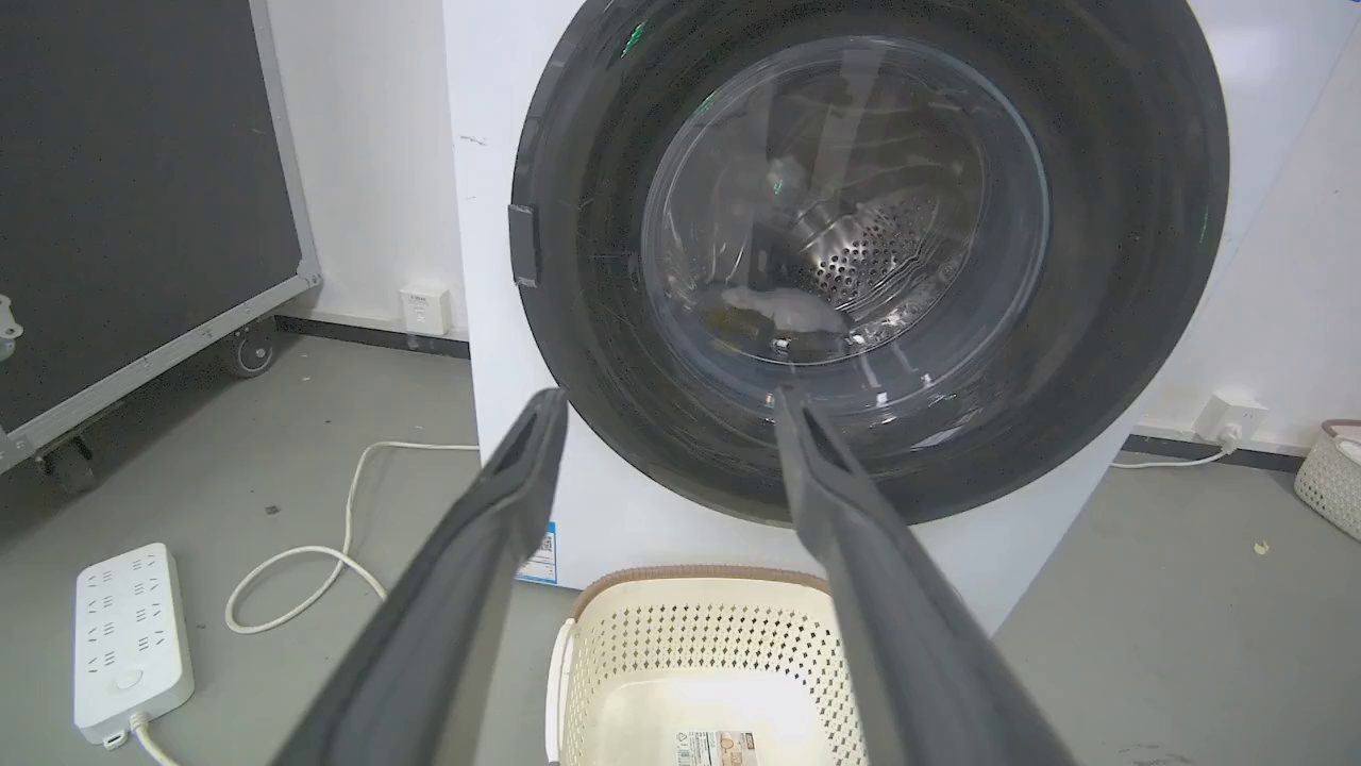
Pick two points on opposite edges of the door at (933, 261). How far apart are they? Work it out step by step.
Physical span ≈ 48.1 cm
Endpoints: (513, 261), (1212, 261)
Apparent span = 1212 - 513 = 699 px
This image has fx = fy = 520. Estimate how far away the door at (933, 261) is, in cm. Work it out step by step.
Depth = focal length · physical span / apparent span = 520 · 48.1 / 699 = 35.8 cm
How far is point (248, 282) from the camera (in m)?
0.91
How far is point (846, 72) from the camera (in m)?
0.35
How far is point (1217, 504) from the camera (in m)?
0.93
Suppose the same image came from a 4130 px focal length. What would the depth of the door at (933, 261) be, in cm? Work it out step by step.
Depth = focal length · physical span / apparent span = 4130 · 48.1 / 699 = 284.2 cm
